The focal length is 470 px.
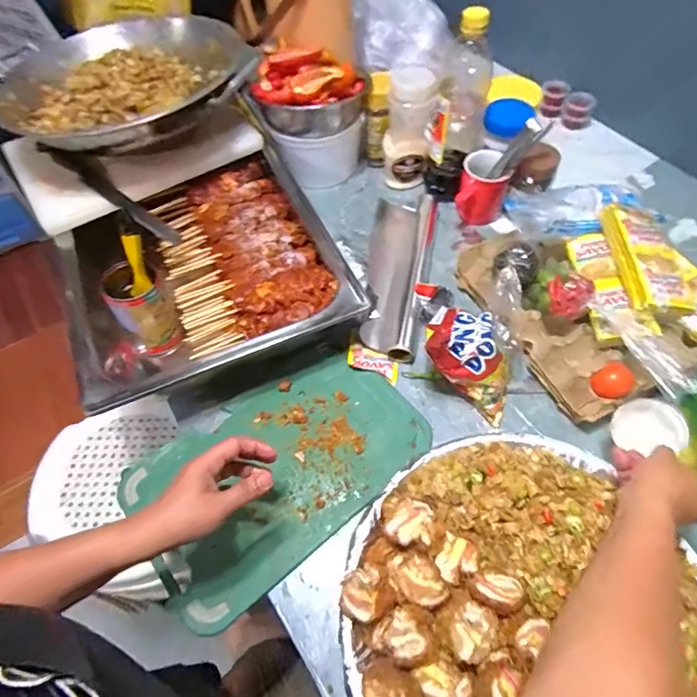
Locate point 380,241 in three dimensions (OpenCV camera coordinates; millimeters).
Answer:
(50, -165, 720)

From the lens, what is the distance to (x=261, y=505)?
544 millimetres

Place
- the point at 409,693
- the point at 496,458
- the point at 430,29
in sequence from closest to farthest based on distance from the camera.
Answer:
the point at 409,693 → the point at 496,458 → the point at 430,29

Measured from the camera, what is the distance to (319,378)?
628 millimetres

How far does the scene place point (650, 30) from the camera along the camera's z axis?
1.073m

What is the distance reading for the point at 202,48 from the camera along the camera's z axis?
0.797 meters

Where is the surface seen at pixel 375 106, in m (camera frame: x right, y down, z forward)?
(0.046, -0.403, 0.777)

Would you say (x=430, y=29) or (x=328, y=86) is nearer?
(x=328, y=86)

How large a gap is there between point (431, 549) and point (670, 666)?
0.208m

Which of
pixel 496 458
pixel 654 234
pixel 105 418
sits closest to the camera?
pixel 496 458

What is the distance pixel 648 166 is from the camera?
0.840 metres

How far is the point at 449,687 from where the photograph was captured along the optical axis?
1.293 feet

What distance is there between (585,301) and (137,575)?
0.737 meters

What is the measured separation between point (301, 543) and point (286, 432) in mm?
134

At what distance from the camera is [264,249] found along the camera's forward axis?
2.177ft

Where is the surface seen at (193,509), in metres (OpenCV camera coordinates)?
(-0.132, 0.138, 0.398)

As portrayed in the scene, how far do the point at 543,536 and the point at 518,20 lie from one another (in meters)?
1.294

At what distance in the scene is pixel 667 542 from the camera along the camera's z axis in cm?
34.0

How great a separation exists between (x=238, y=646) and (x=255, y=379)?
0.842m

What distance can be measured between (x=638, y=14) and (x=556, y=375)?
102.4 cm

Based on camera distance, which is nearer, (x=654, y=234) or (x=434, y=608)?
(x=434, y=608)

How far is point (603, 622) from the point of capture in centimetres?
30.1

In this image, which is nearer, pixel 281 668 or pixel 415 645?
pixel 415 645
